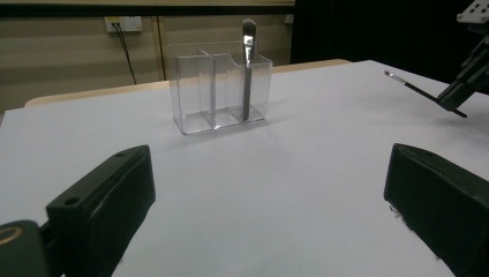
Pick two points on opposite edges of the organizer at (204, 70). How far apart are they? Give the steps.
Actual size ≈ 11.4 cm
Edges: (215, 43), (227, 126)
Apparent size = sqrt((227 - 215)^2 + (126 - 43)^2) = 84 px
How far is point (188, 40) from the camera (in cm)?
152.0
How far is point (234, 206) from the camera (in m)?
0.23
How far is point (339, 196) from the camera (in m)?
0.25
